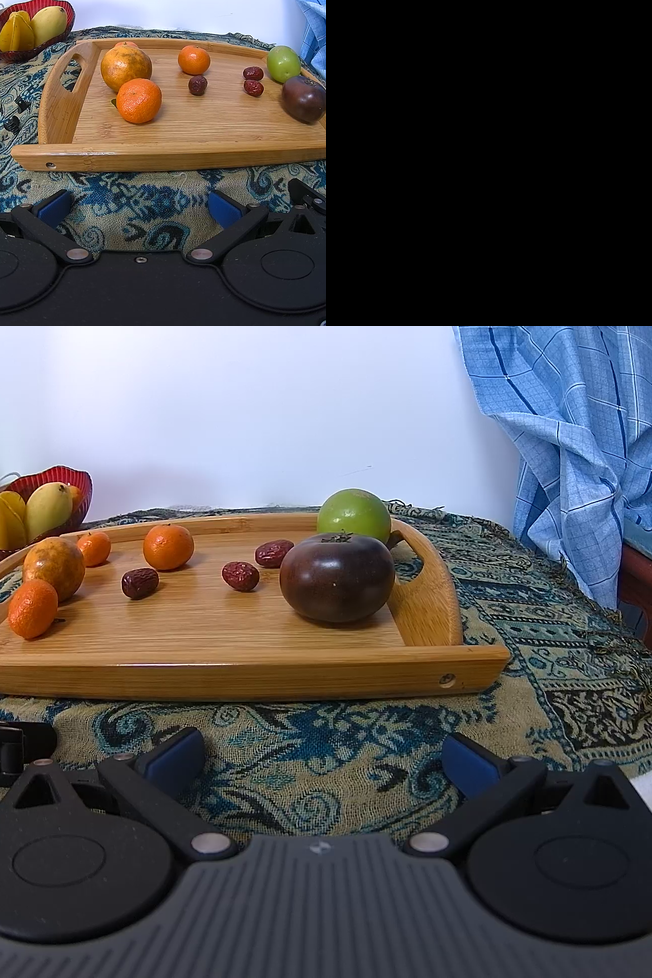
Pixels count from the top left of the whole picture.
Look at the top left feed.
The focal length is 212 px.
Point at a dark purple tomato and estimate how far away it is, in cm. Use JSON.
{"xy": [305, 98], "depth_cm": 18.0}
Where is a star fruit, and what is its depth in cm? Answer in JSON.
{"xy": [16, 33], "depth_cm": 30.2}
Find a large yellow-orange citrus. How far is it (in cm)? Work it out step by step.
Position in the image: (125, 68)
Endpoints: (101, 74), (148, 55)
Apparent size = √((148 - 101)² + (74 - 55)²) = 51 px
Physical size ≈ 5.0 cm
Depth = focal length · physical size / apparent size = 212 · 5.0 / 51 = 20.8 cm
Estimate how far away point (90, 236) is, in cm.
12.5
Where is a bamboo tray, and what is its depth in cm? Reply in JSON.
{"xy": [198, 133], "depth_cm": 18.3}
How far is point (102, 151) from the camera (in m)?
0.142
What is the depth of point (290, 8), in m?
0.482
